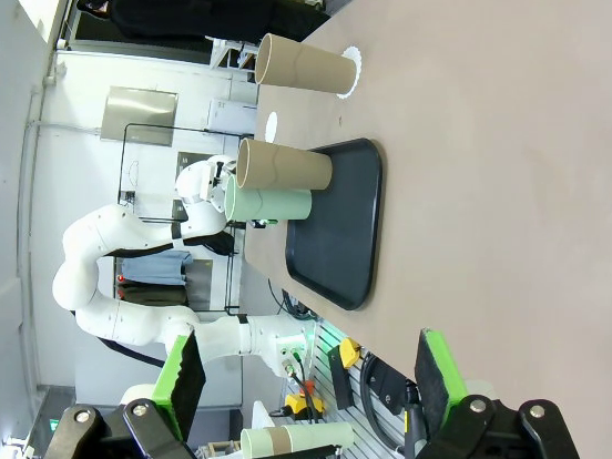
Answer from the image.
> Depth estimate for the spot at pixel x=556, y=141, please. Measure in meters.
0.304 meters
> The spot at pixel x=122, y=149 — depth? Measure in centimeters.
399.3 centimeters
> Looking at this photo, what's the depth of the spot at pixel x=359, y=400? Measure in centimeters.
84.6 centimeters
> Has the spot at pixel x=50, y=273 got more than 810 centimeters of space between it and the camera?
no
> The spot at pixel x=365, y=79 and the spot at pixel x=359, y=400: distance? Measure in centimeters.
66.9 centimeters
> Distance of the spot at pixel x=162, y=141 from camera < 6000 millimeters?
yes
